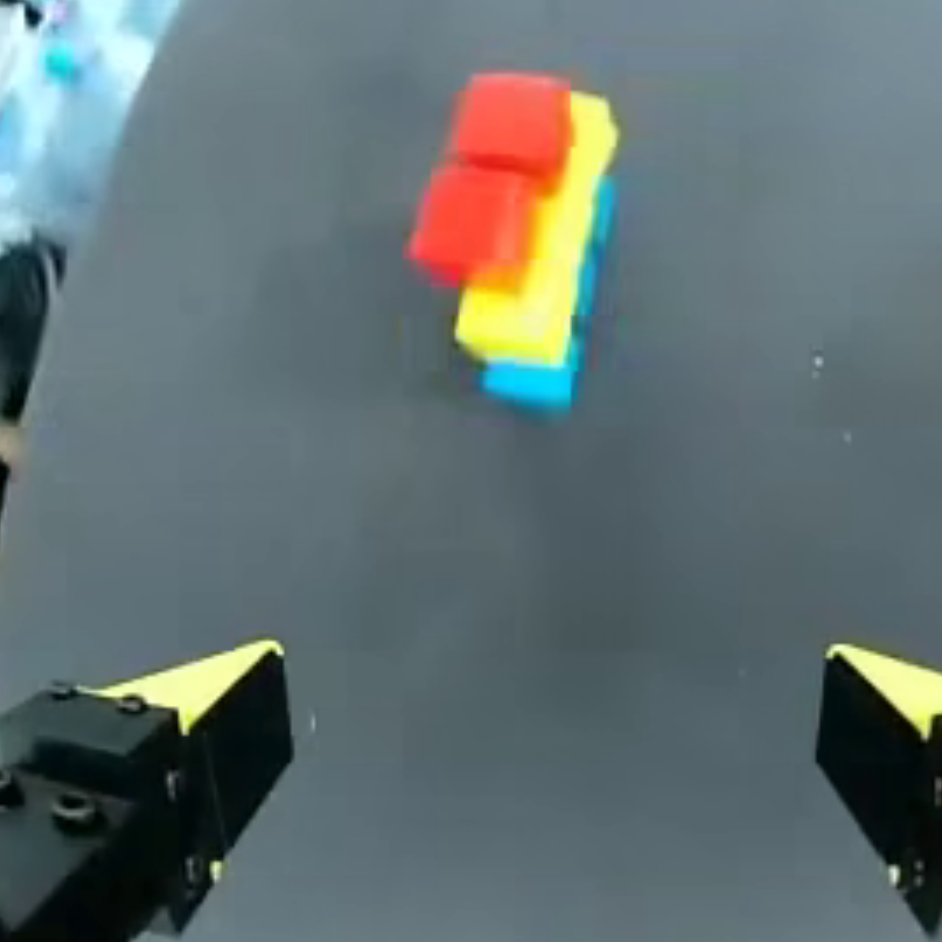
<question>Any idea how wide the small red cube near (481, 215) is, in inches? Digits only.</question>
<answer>1.4</answer>
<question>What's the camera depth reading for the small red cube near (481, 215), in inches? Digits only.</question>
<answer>8.5</answer>
